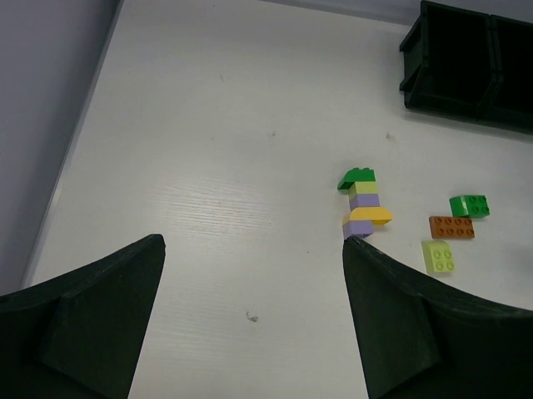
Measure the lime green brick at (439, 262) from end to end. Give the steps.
Physical size: about 4.6 cm
Endpoints: (436, 241), (441, 274)
Size in pixels = sqrt((441 - 436)^2 + (274 - 241)^2) = 33 px
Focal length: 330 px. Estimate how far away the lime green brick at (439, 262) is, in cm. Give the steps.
Depth = focal length * physical size / size in pixels = 330 * 4.6 / 33 = 46.0 cm
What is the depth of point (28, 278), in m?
0.407
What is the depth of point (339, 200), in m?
0.481
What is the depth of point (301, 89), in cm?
54.1
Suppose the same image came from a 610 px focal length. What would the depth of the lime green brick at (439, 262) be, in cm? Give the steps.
Depth = focal length * physical size / size in pixels = 610 * 4.6 / 33 = 85.0 cm
